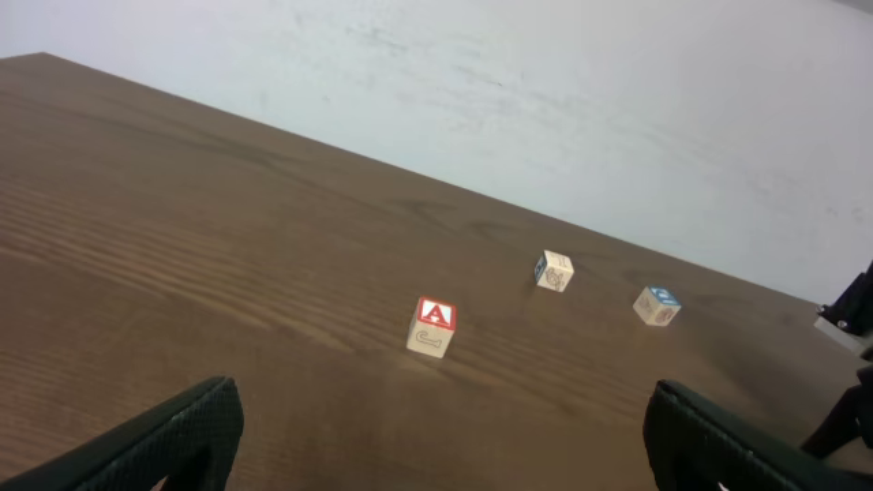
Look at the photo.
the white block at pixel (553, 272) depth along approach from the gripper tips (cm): 33
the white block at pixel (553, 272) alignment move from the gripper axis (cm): right: 12, down: 15
